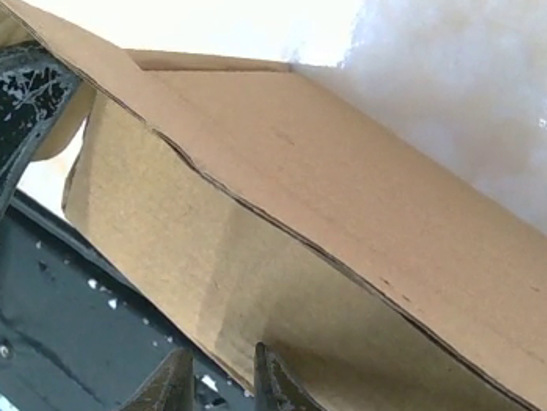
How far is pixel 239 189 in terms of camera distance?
13.1 centimetres

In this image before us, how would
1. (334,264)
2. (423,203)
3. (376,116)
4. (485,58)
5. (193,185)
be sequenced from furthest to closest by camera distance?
(376,116) → (485,58) → (423,203) → (193,185) → (334,264)

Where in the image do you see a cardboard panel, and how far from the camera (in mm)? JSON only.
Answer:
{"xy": [397, 209], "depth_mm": 162}

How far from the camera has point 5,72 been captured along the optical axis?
0.441 feet

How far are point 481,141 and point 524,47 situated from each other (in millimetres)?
30

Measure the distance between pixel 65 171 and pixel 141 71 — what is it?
0.586 feet

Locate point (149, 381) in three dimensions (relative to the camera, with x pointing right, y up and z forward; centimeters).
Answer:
(-2.3, -3.3, 11.2)

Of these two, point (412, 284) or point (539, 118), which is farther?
point (539, 118)

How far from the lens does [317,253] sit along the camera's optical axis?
12.8 centimetres

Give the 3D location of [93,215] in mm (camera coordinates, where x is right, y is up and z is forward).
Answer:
(-50, -3, 168)

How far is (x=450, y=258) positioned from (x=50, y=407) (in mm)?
279

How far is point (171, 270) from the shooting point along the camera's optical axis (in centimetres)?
15.8

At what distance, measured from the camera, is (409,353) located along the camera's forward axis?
0.124 meters

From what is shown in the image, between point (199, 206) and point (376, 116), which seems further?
point (376, 116)

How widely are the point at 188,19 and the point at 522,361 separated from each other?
0.192m

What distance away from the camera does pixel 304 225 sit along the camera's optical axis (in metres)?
0.131

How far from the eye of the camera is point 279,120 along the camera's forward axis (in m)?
0.179

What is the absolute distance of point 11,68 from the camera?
13.5cm
